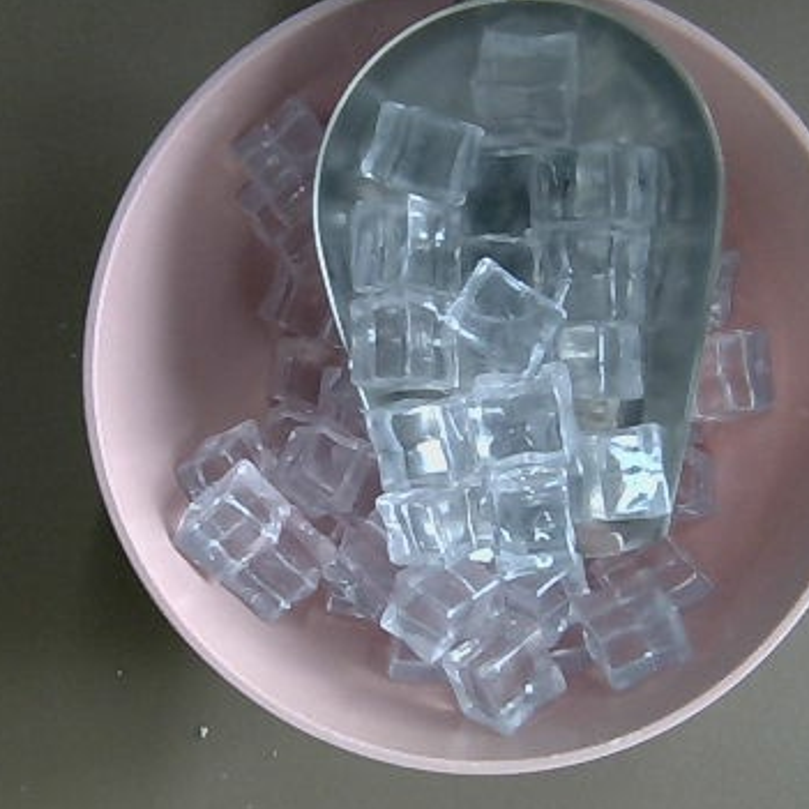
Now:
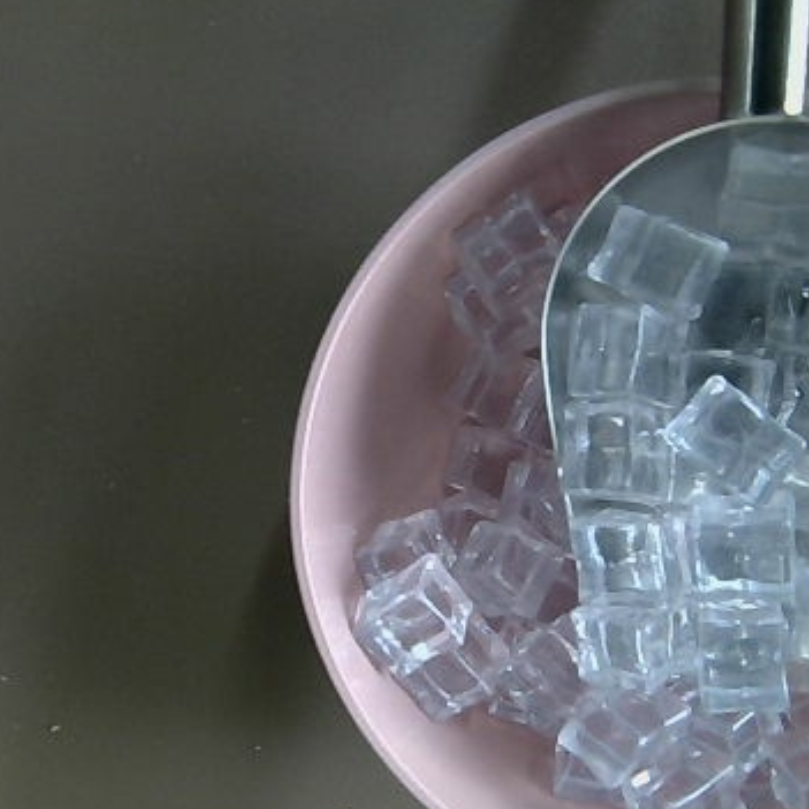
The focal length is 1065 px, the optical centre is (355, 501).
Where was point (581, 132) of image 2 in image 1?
[337, 32]
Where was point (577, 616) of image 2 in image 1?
[382, 504]
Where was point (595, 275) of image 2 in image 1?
[367, 171]
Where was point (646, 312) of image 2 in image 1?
[414, 202]
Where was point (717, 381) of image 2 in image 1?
[485, 263]
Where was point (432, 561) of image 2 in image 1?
[244, 466]
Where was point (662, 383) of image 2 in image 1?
[442, 272]
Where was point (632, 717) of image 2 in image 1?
[441, 594]
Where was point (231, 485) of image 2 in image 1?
[66, 420]
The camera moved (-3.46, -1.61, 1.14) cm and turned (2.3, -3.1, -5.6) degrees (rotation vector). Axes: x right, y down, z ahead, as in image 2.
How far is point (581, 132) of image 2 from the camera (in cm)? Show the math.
Same point in image 1: (337, 32)
Lens distortion: small
With the camera's turn undone = (337, 32) rotated by (-2.3, 3.1, 5.6) degrees = (438, 85)
Disparity in x = 438 - 581 = -143 px
Pixels from centre = 438 - 355 = 83 px
Depth = (focal length × move right - pixels from centre × move ahead) / disparity = (1065 × (-3.46) - 83 × 1.14) / (-143) = (-3684.9 - 94.62) / (-143) = -3779.52 / (-143) = 26.4 cm
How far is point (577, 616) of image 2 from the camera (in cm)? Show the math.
Same point in image 1: (382, 504)
Lens distortion: small
With the camera's turn undone = (382, 504) rotated by (-2.3, 3.1, 5.6) degrees = (437, 552)
Disparity in x = 437 - 577 = -140 px
Pixels from centre = 437 - 355 = 82 px
Depth = (focal length × move right - pixels from centre × move ahead) / disparity = (1065 × (-3.46) - 82 × 1.14) / (-140) = (-3684.9 - 93.48) / (-140) = -3778.38 / (-140) = 27.0 cm
